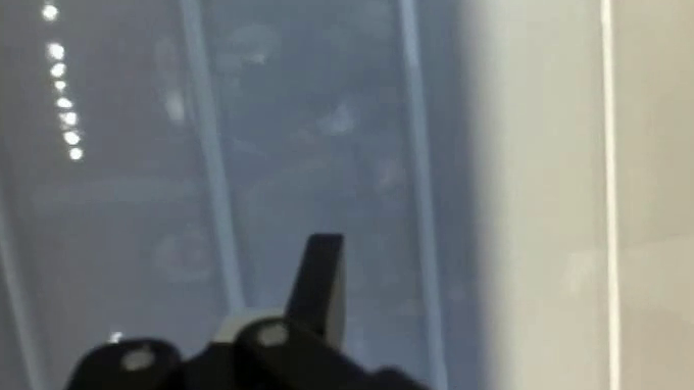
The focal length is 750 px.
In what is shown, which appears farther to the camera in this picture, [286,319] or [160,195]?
[160,195]

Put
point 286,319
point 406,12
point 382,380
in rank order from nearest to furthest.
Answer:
1. point 382,380
2. point 286,319
3. point 406,12

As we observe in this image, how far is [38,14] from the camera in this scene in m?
0.359

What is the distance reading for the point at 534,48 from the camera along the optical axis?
1.259 feet

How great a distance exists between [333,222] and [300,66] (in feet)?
0.270

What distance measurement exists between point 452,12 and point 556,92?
0.071 metres

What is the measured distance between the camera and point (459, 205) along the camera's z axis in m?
0.400

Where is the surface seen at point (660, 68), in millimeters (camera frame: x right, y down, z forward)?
(170, -68, 393)

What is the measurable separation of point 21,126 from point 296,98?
0.130m

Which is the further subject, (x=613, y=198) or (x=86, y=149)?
(x=613, y=198)

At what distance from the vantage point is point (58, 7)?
1.177 ft

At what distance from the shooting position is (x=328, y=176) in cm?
38.9

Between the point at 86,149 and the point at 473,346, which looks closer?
the point at 86,149

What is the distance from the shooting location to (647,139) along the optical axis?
0.402 m

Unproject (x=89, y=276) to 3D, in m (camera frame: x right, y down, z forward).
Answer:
(-0.129, 0.041, 0.388)

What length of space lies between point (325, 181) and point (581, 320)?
0.556 ft

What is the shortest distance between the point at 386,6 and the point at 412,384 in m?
0.301

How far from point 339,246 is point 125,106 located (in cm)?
25.3

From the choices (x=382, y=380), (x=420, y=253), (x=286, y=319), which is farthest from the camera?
(x=420, y=253)

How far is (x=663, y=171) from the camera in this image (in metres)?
0.407

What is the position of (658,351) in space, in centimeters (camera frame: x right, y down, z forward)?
(18.5, 9.3, 43.3)

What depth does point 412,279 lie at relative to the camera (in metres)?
0.407

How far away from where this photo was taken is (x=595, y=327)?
1.396ft
